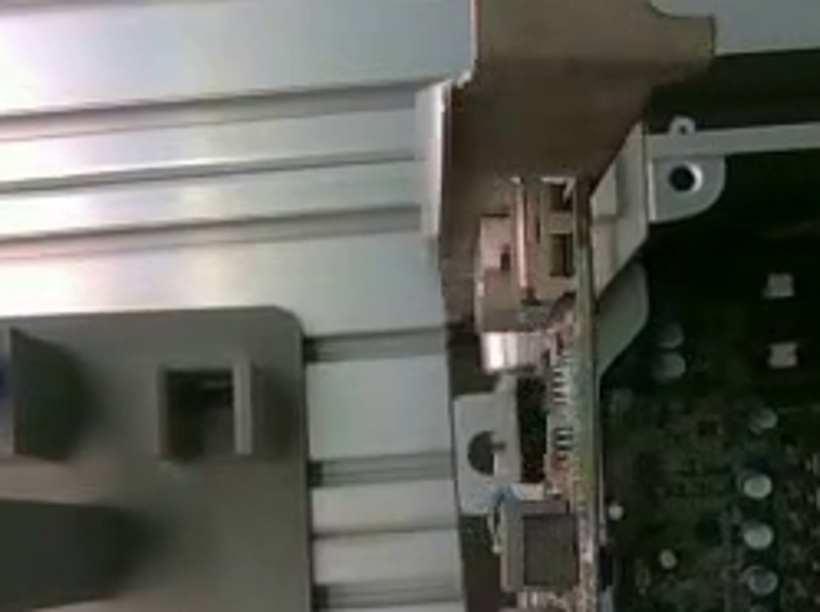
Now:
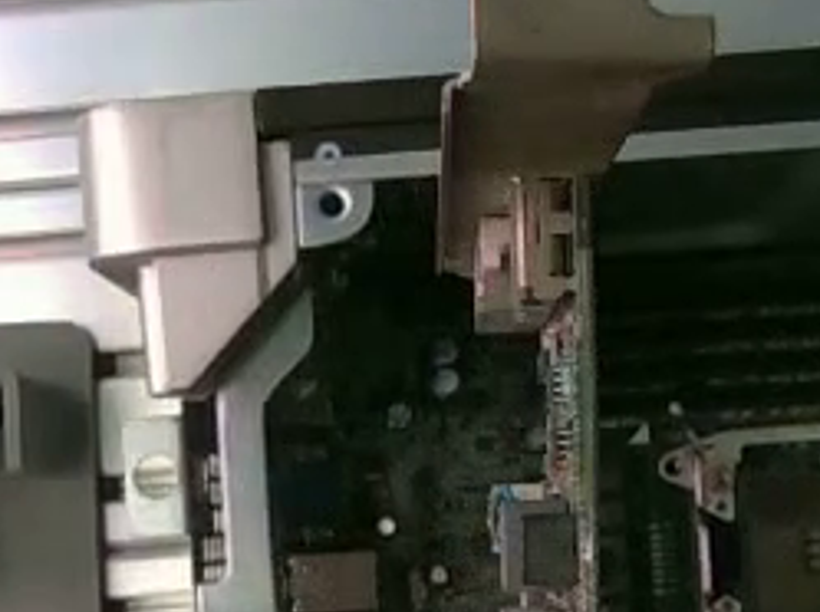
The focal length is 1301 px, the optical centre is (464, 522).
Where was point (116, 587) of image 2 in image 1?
[324, 573]
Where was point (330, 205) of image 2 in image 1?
[681, 180]
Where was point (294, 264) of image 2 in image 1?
[645, 239]
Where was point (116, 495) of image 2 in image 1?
[329, 480]
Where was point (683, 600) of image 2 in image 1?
out of view
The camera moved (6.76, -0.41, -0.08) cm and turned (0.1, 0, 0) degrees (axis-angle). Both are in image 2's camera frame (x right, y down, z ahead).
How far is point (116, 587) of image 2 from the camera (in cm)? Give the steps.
Match in image 1: (324, 573)
Lens distortion: small
Without the rotation = (324, 573) rotated by (-0.1, 0, 0) degrees = (324, 575)
Disparity in x = 324 - 116 = 208 px
Pixels from centre = 324 - 464 = -140 px
Depth = (focal length · move right - pixels from centre · move ahead) / disparity = (1301 · 6.76 - (-140) · (-0.08)) / 208 = (8794.76 - 11.2) / 208 = 8783.56 / 208 = 42.2 cm
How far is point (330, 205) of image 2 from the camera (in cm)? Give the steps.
Match in image 1: (681, 180)
Lens distortion: small
Without the rotation = (681, 180) rotated by (-0.1, 0, 0) degrees = (681, 182)
Disparity in x = 681 - 330 = 351 px
Pixels from centre = 681 - 464 = 217 px
Depth = (focal length · move right - pixels from centre · move ahead) / disparity = (1301 · 6.76 - 217 · (-0.08)) / 351 = (8794.76 - (-17.36)) / 351 = 8812.12 / 351 = 25.1 cm
